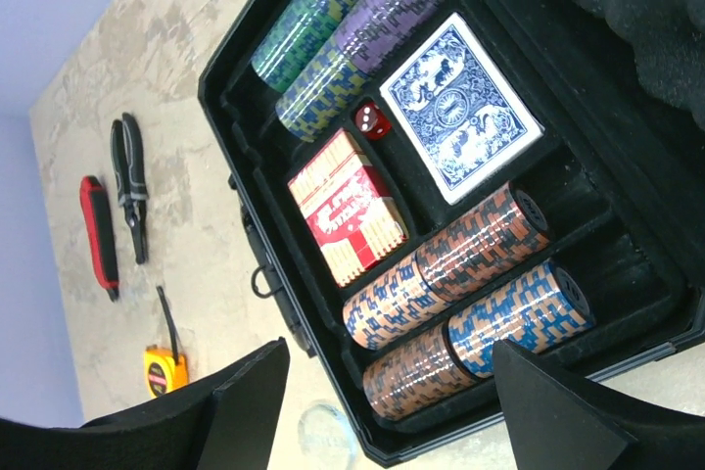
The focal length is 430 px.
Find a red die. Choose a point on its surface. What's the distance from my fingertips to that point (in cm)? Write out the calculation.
Where the fingertips would meet: at (390, 345), depth ≈ 14.6 cm
Red die: at (373, 124), depth ≈ 28.1 cm
Ahead = object depth − fingertip depth = 28.1 − 14.6 = 13.5 cm
Right of the fingertips ≈ -1.3 cm
Down from the fingertips ≈ -11.2 cm
Total distance = √(ahead² + right² + down²) = √(13.5² + (-1.3)² + (-11.2)²) = 17.6 cm
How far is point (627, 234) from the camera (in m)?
0.22
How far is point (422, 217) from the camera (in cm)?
27.9
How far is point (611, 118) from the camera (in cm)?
17.0
